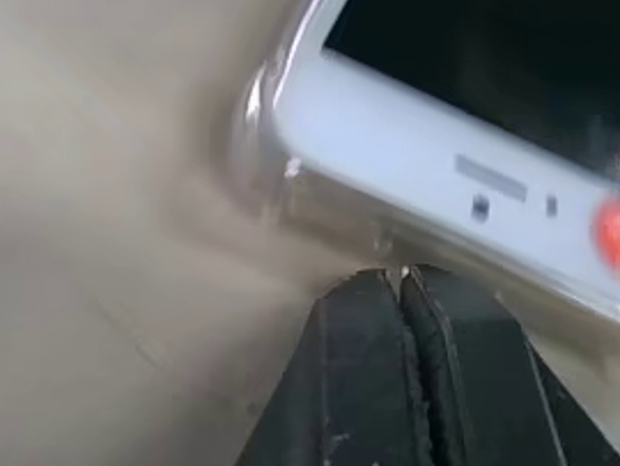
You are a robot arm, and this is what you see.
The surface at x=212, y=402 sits 10 centimetres from the camera.
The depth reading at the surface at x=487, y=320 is 8 centimetres.
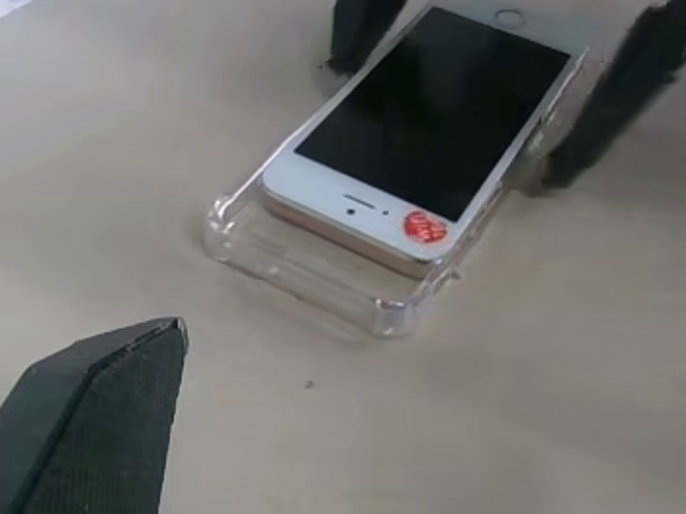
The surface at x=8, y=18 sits 23 centimetres from the camera.
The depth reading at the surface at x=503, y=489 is 14 centimetres.
